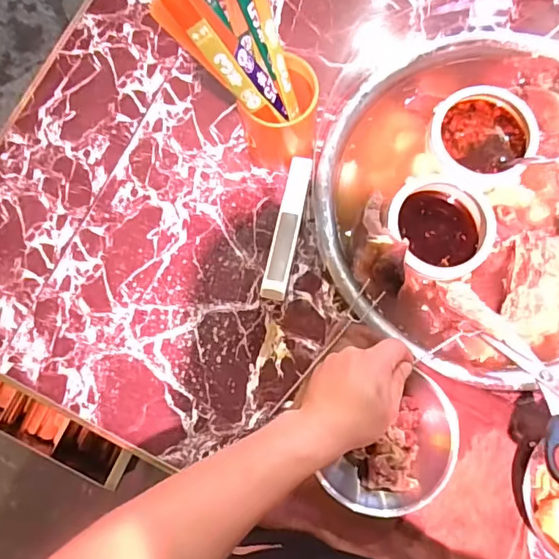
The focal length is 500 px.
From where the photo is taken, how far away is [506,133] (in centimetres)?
62.0

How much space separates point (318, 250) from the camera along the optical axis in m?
0.599

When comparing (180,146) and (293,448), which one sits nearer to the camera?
(293,448)

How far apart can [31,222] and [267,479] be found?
441 mm

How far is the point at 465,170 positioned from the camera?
2.011ft

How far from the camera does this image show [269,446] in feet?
1.304

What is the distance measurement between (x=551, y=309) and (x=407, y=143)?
26.7cm

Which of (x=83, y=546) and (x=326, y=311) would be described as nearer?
(x=83, y=546)

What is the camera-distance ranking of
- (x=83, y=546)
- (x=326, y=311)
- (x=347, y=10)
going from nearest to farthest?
(x=83, y=546) → (x=326, y=311) → (x=347, y=10)

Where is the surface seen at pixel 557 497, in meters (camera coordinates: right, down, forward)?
(0.280, 0.220, 0.503)

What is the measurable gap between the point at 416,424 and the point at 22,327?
1.541 feet

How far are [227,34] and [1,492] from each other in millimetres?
1343

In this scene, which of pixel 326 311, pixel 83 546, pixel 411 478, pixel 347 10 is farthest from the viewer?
pixel 347 10

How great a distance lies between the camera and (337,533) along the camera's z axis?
21.22 inches

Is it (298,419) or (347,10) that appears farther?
(347,10)

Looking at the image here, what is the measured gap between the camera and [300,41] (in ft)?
2.149

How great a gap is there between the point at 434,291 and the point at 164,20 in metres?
0.399

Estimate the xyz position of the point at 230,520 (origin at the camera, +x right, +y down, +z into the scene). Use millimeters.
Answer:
(-36, 177, 367)

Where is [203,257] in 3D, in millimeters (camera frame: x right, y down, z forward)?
(-93, -27, 605)

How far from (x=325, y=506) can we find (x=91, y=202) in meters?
0.454

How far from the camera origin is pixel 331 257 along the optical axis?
59.0 cm

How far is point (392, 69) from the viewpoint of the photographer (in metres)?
0.643

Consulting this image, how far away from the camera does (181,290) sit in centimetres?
59.8
